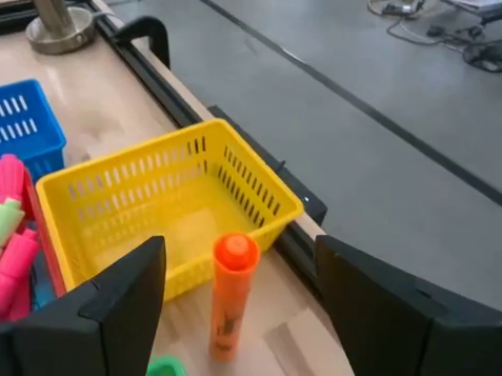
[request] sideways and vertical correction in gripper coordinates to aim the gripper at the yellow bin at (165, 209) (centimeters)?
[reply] Move 4.6 cm left and 6.3 cm down.
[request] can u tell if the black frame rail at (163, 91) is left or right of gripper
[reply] Hmm, left.
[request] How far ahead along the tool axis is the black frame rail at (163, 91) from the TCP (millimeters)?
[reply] About 308 mm, forward only.
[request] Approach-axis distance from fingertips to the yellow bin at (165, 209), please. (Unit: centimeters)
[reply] 16.9 cm ahead.
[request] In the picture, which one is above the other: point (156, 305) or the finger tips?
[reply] In the picture, the finger tips are above point (156, 305).
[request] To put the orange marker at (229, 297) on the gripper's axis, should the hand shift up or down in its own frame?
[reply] It's down in the gripper's frame.
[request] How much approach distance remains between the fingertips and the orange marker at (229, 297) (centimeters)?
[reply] Approx. 2.6 cm.
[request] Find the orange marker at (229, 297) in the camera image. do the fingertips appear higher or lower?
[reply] In the camera image, the fingertips appear higher than the orange marker at (229, 297).
